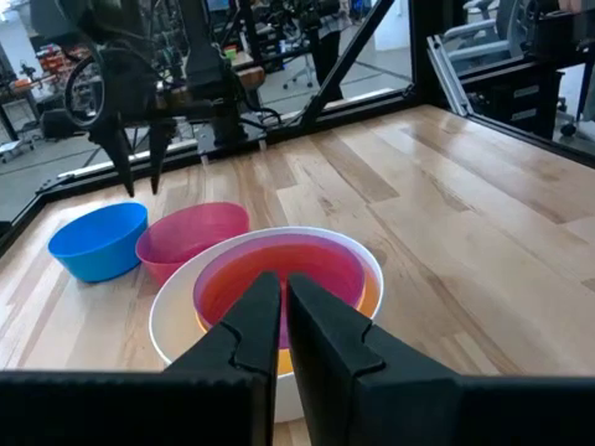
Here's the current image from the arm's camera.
1. In this picture, the red-pink bowl located at column 202, row 224 is left of the gripper or right?
The red-pink bowl located at column 202, row 224 lies to the gripper's left.
2. Could you estimate how far the red-pink bowl located at column 202, row 224 is from the camera? No need to be exact.
Looking through the camera, the red-pink bowl located at column 202, row 224 is about 484 millimeters away.
